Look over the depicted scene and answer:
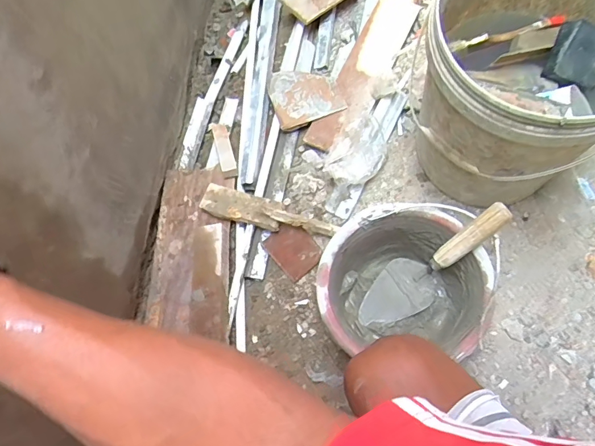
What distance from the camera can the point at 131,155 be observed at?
751 mm

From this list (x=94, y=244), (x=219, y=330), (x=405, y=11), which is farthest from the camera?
(x=405, y=11)

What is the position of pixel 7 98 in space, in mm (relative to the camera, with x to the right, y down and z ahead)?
(-301, -129, 487)

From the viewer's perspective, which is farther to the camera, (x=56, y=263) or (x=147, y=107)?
(x=147, y=107)

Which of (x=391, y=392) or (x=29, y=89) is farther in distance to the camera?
(x=29, y=89)

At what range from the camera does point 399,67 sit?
3.212 feet

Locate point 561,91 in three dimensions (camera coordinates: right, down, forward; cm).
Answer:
(36.5, -18.1, 62.4)

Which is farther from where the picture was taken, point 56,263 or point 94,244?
point 94,244

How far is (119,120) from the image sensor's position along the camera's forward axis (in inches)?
27.53

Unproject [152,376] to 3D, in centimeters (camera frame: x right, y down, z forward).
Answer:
(-8.1, 8.6, 25.3)

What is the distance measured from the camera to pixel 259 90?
0.936 m

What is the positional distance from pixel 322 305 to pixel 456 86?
342 millimetres

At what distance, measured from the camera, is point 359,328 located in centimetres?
71.0

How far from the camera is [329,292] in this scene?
65.7 centimetres

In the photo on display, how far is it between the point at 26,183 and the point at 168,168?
383mm

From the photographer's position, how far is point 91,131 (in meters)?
0.638

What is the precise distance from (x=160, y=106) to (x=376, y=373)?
25.11 inches

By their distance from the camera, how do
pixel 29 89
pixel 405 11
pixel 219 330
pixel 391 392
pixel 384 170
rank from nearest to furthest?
1. pixel 391 392
2. pixel 29 89
3. pixel 219 330
4. pixel 384 170
5. pixel 405 11

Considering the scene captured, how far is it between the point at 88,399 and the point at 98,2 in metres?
0.575

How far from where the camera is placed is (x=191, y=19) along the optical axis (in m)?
0.961

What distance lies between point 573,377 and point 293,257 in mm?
508

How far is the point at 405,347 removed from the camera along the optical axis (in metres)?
0.440

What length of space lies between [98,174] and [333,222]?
1.360 feet
